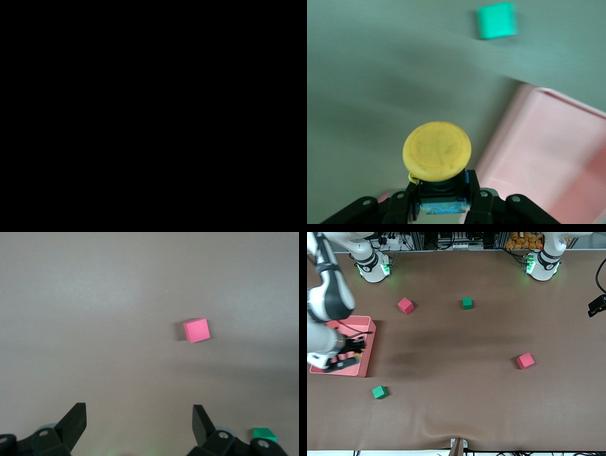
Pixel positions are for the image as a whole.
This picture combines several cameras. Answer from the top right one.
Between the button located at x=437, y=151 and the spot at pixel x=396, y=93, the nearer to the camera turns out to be the button located at x=437, y=151.
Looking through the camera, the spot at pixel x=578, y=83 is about 36 centimetres away.
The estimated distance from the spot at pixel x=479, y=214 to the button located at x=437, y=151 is 4 centimetres.
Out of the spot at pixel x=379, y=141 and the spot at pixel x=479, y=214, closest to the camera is the spot at pixel x=479, y=214.
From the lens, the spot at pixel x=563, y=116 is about 39 centimetres away.
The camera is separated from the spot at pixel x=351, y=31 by 36 centimetres.
